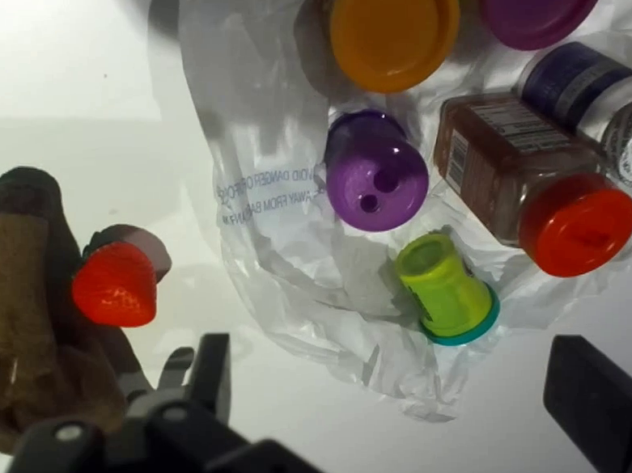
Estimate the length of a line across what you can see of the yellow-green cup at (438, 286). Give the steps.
Real size ≈ 7.0 cm
Endpoints: (406, 245), (478, 337)
Size in pixels = √((478 - 406)² + (337 - 245)²) = 117 px
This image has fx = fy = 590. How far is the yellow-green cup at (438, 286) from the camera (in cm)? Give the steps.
Depth = focal length · real size / size in pixels = 590 · 7.0 / 117 = 35.3 cm
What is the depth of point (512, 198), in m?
0.26
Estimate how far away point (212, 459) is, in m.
0.10
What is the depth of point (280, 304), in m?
0.32
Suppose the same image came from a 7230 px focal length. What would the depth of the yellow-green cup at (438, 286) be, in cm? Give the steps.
Depth = focal length · real size / size in pixels = 7230 · 7.0 / 117 = 432.6 cm
